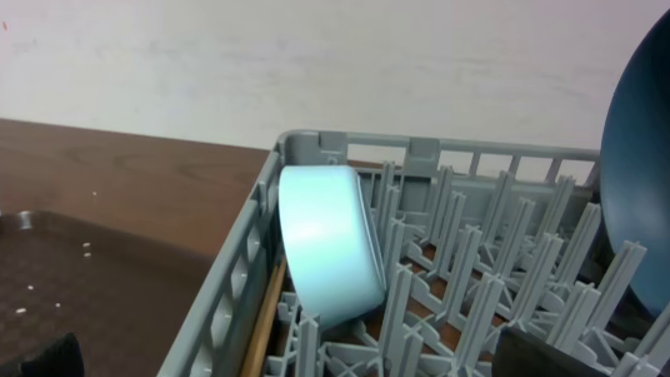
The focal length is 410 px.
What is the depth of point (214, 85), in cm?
62.7
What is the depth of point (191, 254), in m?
0.397
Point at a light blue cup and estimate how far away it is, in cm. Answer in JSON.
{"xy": [331, 244], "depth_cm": 24.3}
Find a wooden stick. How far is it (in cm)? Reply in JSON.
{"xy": [256, 350], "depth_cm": 27.4}
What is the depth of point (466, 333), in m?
0.271
